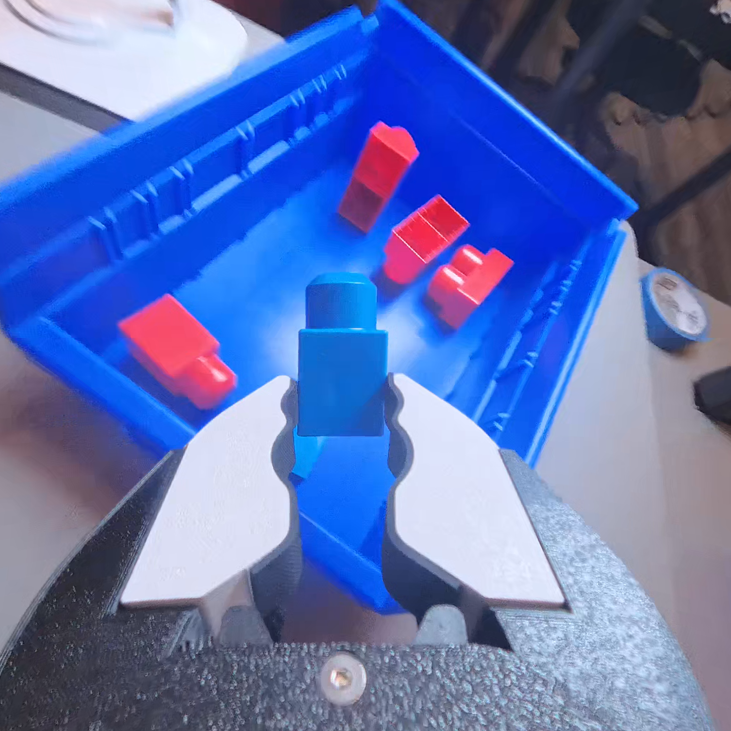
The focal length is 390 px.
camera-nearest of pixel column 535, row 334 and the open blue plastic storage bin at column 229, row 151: open blue plastic storage bin at column 229, row 151
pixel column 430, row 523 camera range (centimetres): 7
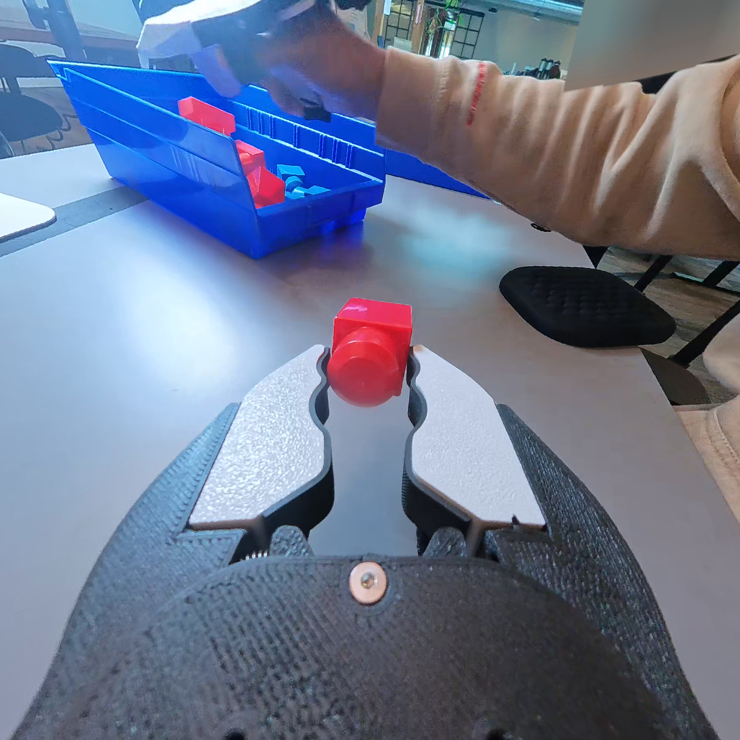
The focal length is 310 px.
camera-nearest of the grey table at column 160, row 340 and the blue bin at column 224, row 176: grey table
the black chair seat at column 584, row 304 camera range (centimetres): 32
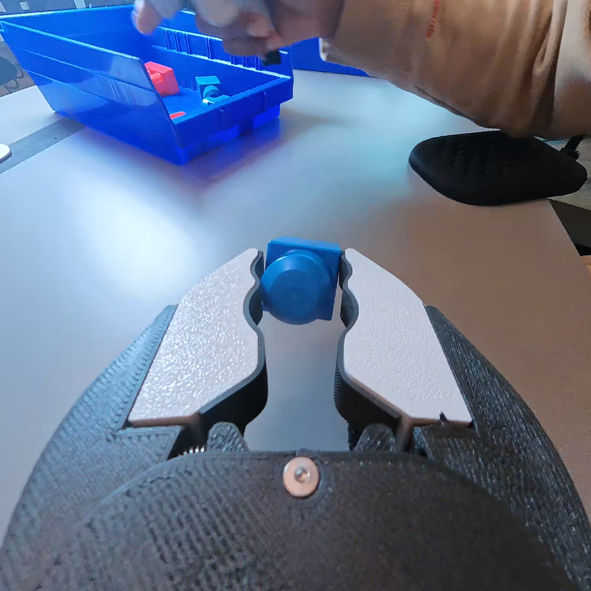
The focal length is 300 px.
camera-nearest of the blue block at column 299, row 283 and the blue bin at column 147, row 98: blue block
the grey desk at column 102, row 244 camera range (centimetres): 25
